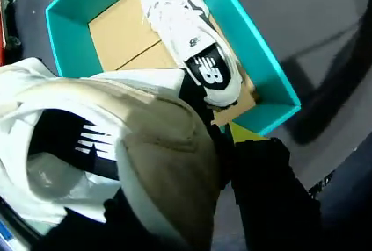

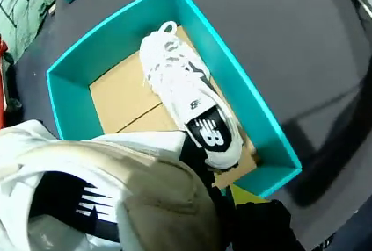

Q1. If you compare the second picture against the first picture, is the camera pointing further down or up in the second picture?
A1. Up

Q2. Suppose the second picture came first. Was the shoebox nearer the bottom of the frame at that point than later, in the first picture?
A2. Yes

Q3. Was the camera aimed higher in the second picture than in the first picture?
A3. Yes

